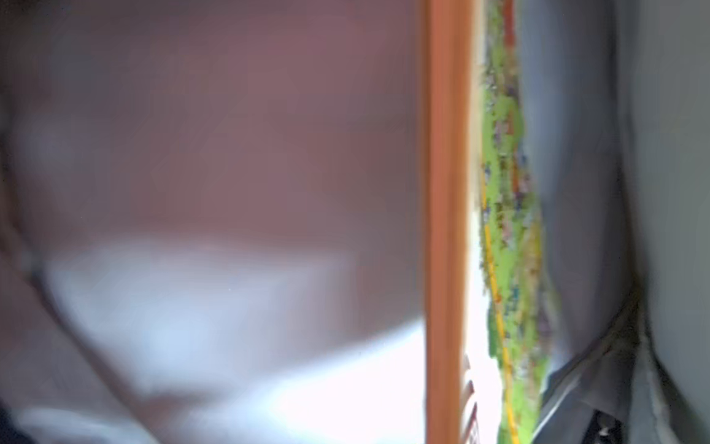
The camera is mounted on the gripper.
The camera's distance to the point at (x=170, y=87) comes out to 19.1 cm.
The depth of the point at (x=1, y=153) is 16.7 cm.
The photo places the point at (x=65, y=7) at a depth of 17.6 cm.
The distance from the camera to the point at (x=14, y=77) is 16.9 cm.
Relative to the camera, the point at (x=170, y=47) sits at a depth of 19.1 cm.
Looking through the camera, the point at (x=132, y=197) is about 18.5 cm away.
